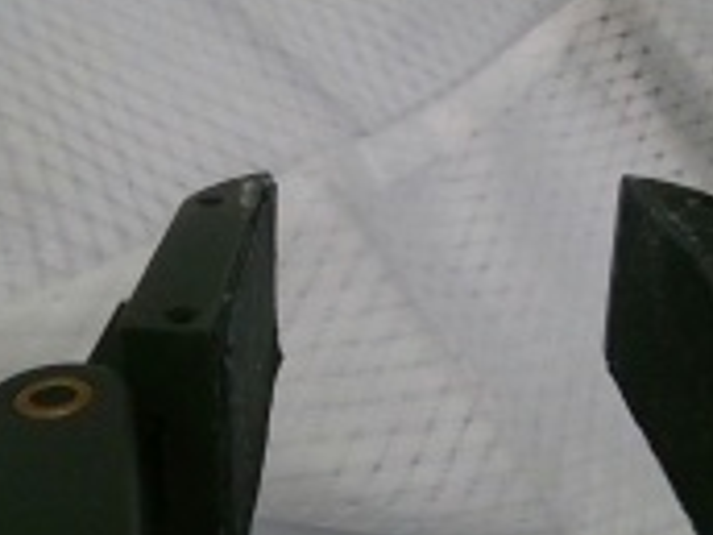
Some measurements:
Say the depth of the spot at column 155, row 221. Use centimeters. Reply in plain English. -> 19.0 centimetres.
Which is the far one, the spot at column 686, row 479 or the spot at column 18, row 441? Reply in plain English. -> I think the spot at column 686, row 479.
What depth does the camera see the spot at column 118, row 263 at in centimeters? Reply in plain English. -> Looks like 18.4 centimetres.
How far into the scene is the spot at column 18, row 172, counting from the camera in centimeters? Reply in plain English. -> 18.7 centimetres.
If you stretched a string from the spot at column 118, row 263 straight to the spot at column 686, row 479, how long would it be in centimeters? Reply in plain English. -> I'd say 12.7 centimetres.
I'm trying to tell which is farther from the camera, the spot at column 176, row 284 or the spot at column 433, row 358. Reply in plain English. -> That's the spot at column 433, row 358.
